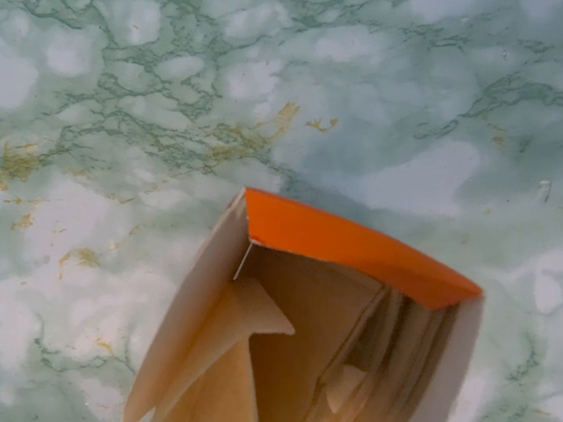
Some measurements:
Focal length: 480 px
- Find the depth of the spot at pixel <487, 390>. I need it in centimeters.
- The spot at pixel <487, 390> is at a depth of 20.3 centimeters.
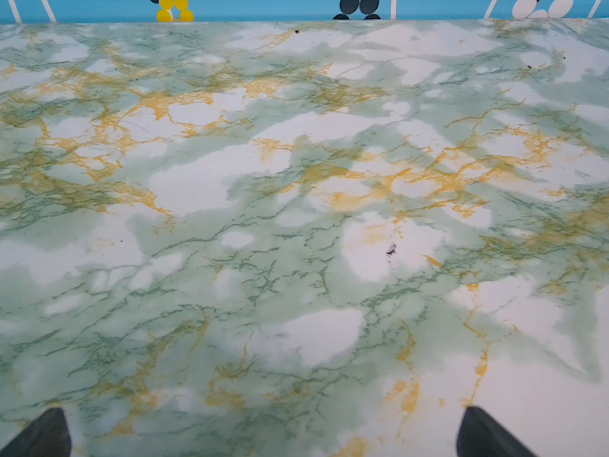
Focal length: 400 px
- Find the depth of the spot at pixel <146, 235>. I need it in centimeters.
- The spot at pixel <146, 235> is at a depth of 21.5 centimeters.
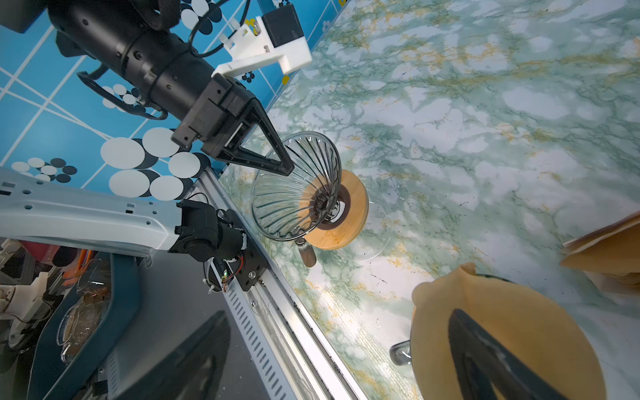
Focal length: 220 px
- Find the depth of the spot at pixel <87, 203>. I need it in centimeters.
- The spot at pixel <87, 203> is at a depth of 29.8 centimeters.
